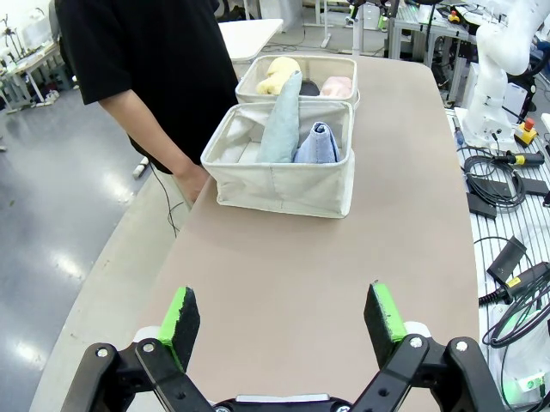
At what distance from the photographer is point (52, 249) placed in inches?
70.39

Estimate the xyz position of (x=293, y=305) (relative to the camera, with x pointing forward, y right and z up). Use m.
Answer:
(0.504, 0.033, -0.159)

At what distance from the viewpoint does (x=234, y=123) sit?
27.96 inches

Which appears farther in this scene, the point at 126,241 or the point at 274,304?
the point at 126,241

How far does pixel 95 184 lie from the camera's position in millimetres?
2161

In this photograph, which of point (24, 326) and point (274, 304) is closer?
point (274, 304)

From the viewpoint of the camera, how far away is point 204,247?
593 millimetres

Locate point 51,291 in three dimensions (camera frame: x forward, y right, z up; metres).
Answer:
(1.572, -1.413, -0.518)

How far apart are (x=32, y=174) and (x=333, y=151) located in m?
3.13

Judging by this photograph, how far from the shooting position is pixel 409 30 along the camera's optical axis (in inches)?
104.10

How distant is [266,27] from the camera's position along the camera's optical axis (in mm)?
1456

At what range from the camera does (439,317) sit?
0.45 meters

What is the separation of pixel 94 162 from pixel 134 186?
65.2 centimetres

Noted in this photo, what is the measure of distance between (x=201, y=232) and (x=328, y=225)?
0.833ft

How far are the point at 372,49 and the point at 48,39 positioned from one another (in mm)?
4582

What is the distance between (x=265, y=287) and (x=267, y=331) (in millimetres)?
80

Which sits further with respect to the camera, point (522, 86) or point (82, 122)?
point (82, 122)

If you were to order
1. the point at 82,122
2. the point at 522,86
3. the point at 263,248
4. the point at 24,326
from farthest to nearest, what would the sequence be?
the point at 82,122 > the point at 522,86 > the point at 24,326 > the point at 263,248

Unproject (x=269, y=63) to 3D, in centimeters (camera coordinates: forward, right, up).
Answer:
(82.8, -1.3, 41.9)

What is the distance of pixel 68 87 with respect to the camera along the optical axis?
3636mm

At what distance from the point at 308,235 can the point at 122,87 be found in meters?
0.49

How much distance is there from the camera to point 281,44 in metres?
3.52

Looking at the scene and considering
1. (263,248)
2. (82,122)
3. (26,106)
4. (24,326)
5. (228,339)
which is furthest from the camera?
(26,106)
